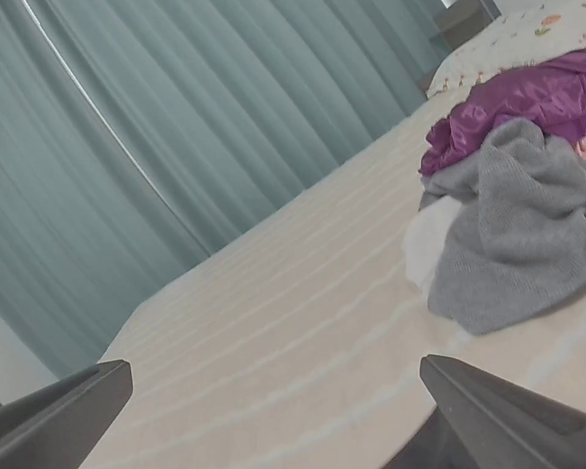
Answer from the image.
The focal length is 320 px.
Hey, which is nearer the camera, the spot at (53,125) or the spot at (388,264)?
A: the spot at (53,125) B: the spot at (388,264)
Answer: B
Which sits further from the lens, the spot at (525,182) or the spot at (163,216)?
A: the spot at (163,216) B: the spot at (525,182)
Answer: A
Camera distance of the spot at (376,56)?
A: 2.22 m B: 1.32 m C: 0.79 m
Answer: B
What's the z-distance of the spot at (181,199) from the camera?
A: 1.03 m B: 1.48 m
Answer: B
Find the depth of the spot at (47,136).
A: 2.53 m B: 4.80 m C: 1.34 m
Answer: C
The spot at (47,136) to the spot at (376,56), how far?
A: 1.20 m B: 2.46 m C: 1.72 m D: 3.53 m
Answer: C
What's the distance between the spot at (163,216) and the spot at (181,199)?
A: 0.13 m B: 0.09 m
Answer: A
